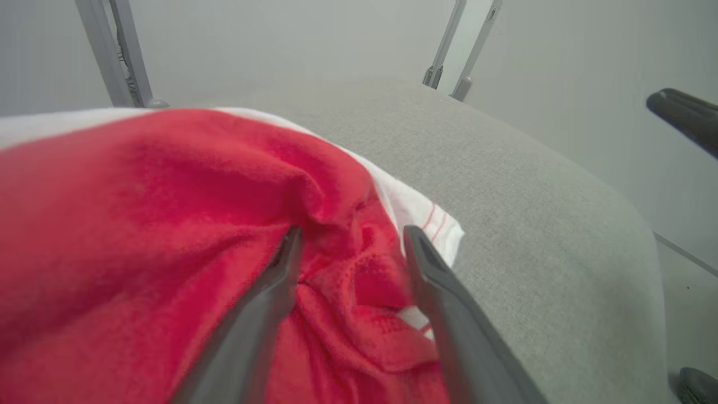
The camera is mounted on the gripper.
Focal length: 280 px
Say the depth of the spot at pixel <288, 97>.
373 mm.
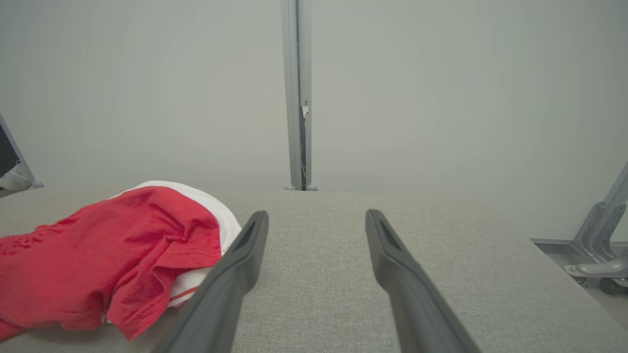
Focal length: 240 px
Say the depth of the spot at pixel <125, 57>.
652 mm.
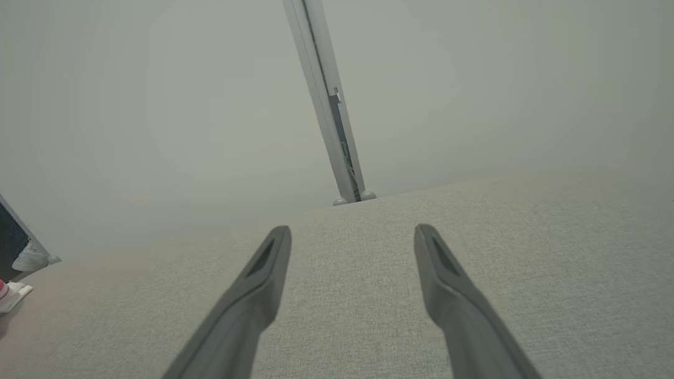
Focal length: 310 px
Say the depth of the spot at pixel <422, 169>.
751 mm.
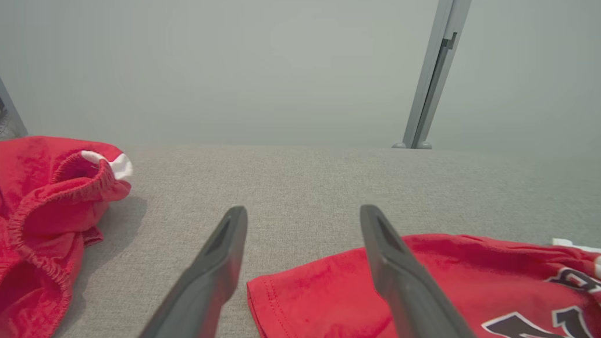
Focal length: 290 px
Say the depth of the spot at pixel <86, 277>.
225 mm.
